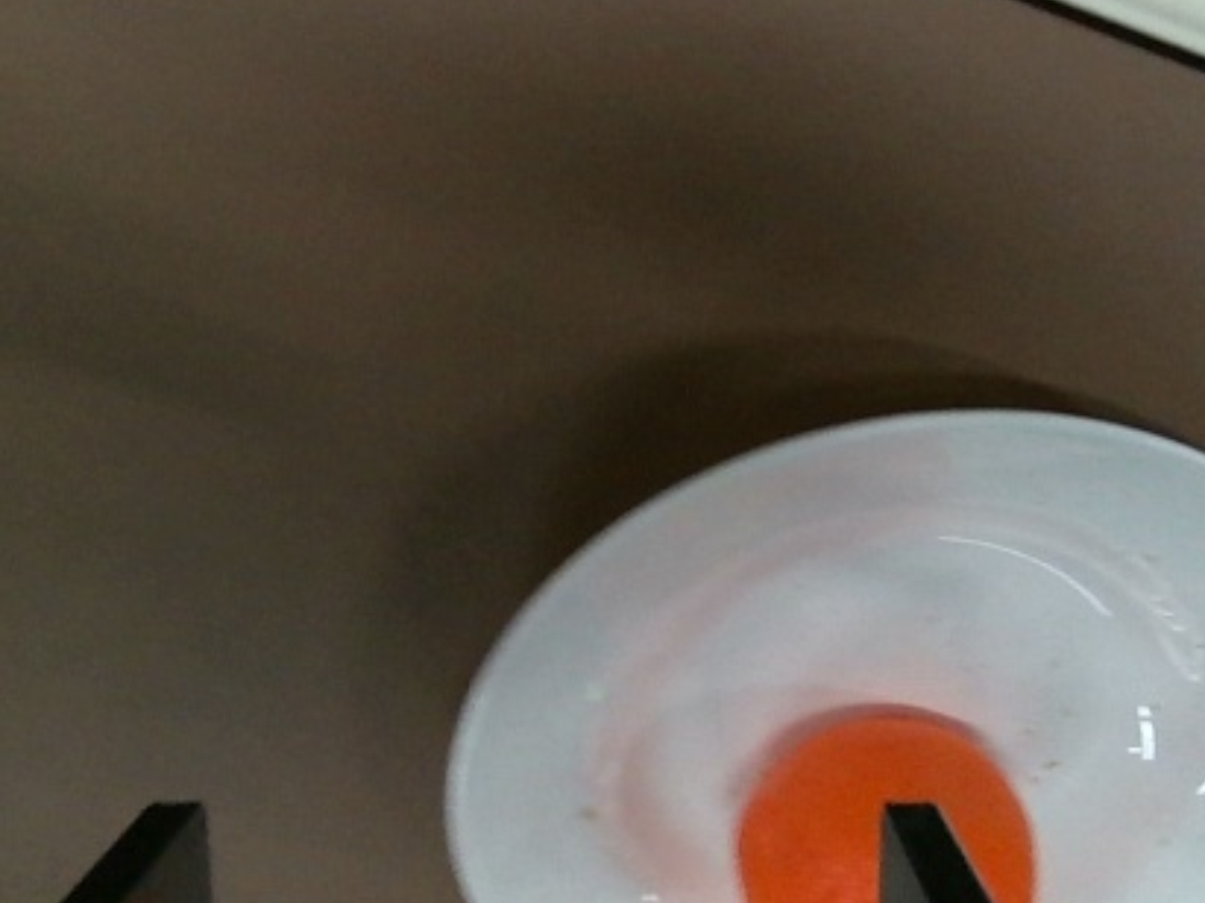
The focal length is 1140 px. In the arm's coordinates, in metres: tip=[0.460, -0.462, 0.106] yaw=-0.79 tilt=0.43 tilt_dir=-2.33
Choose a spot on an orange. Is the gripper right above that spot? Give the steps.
Orange: at (831, 854)
Where the gripper would land: (565, 420)
Offset right in the picture ~ 0.061 m
Offset up in the picture ~ -0.094 m
Picture right, in the arm's axes = (cos(yaw), sin(yaw)) = (cos(-0.79), sin(-0.79)) = (0.704, -0.710)
Picture up, in the arm's axes = (-sin(yaw), cos(yaw)) = (0.710, 0.704)
Move = offset right * picture right + offset up * picture up = 0.061 * (0.704, -0.710) + (-0.094) * (0.710, 0.704) = (-0.024, -0.109) m
Target = tip + move = (0.460, -0.462) + (-0.024, -0.109) = (0.436, -0.571) m
Length of the move = sqrt((-0.024)**2 + (-0.109)**2) = 0.112 m
Lined up (within 0.02 m)? 0.112 >= 0.02, so no
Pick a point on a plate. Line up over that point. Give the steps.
Plate: at (1197, 561)
Where the gripper would land: (565, 420)
Offset right in the picture ~ 0.144 m
Offset up in the picture ~ -0.027 m
Picture right, in the arm's axes = (cos(yaw), sin(yaw)) = (cos(-0.79), sin(-0.79)) = (0.704, -0.710)
Picture up, in the arm's axes = (-sin(yaw), cos(yaw)) = (0.710, 0.704)
Move = offset right * picture right + offset up * picture up = 0.144 * (0.704, -0.710) + (-0.027) * (0.710, 0.704) = (0.082, -0.121) m
Target = tip + move = (0.460, -0.462) + (0.082, -0.121) = (0.542, -0.583) m
Length of the move = sqrt(0.082**2 + (-0.121)**2) = 0.146 m
Lined up already (within 0.02 m)? 0.146 >= 0.02, so no
